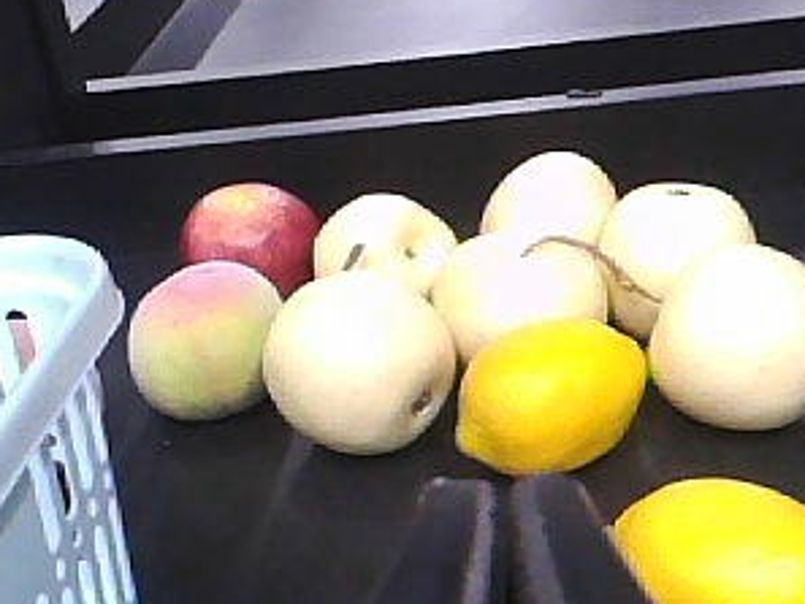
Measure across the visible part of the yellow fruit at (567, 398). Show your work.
Actual size ≈ 7.9 cm
Opposite edges: (459, 398), (641, 398)
Apparent size = 641 − 459 = 182 px
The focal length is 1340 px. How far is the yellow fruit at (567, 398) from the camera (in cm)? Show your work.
Depth = focal length × actual size / apparent size = 1340 × 7.9 / 182 = 58.2 cm
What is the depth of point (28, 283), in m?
0.490
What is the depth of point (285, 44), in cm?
120.1
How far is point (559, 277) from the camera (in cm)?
62.5
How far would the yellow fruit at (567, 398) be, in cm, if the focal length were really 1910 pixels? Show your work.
Depth = focal length × actual size / apparent size = 1910 × 7.9 / 182 = 82.9 cm
